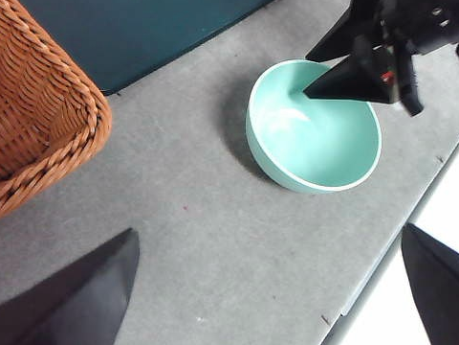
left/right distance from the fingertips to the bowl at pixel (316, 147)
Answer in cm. Around 4.1 cm to the right.
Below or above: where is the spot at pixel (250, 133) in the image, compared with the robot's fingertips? The spot at pixel (250, 133) appears above the robot's fingertips in the image.
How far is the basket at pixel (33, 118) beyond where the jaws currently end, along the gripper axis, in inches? 7.6 in ahead.
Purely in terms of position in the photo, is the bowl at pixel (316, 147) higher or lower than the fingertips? In the photo, the bowl at pixel (316, 147) appears higher than the fingertips.
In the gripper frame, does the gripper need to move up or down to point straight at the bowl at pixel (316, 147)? In the gripper's frame, the vertical direction toward the bowl at pixel (316, 147) is down.
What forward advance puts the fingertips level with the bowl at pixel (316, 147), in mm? Approx. 273 mm.
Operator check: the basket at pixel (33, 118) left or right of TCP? Left for the basket at pixel (33, 118).
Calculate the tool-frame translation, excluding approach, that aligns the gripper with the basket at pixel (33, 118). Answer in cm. Go 17.2 cm to the left and 2.8 cm down.
